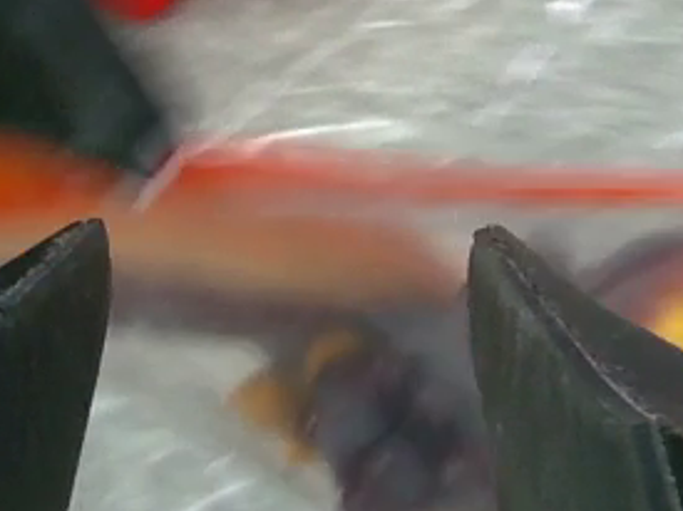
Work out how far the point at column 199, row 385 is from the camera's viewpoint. It's about 513 mm away.
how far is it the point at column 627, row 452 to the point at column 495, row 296 Best guess: 52 mm.
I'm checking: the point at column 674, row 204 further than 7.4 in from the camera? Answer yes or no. Yes
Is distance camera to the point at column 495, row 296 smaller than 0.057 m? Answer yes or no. No
